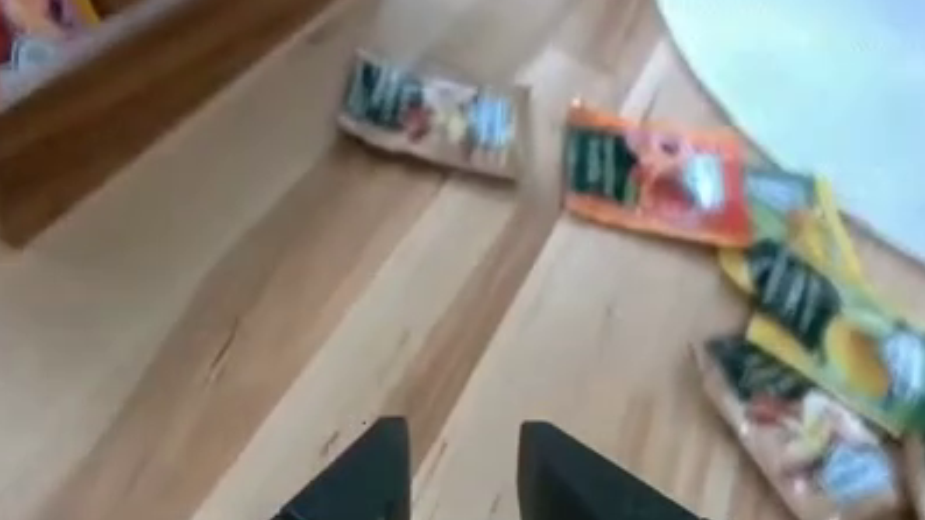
Suppose wrapping paper unrolled sideways across the frame reached the red-orange packet at pixel x=653, y=173 first and the pale apple tea packet at pixel x=818, y=453 second. Which edge, left or right, did it start at?
left
If the pale apple tea packet at pixel x=818, y=453 were exchanged with the red-orange packet at pixel x=653, y=173, would the pale apple tea packet at pixel x=818, y=453 have to travel rightward in the camera's view?
no
If a horizontal line swept down the image from its top edge, which would it touch first, the red-orange packet at pixel x=653, y=173 or the pale apple tea packet at pixel x=818, y=453?
the red-orange packet
A horizontal line sweeps up the photo from the bottom edge. Which of the pale apple tea packet at pixel x=818, y=453 or the red-orange packet at pixel x=653, y=173 does it touch first?
the pale apple tea packet
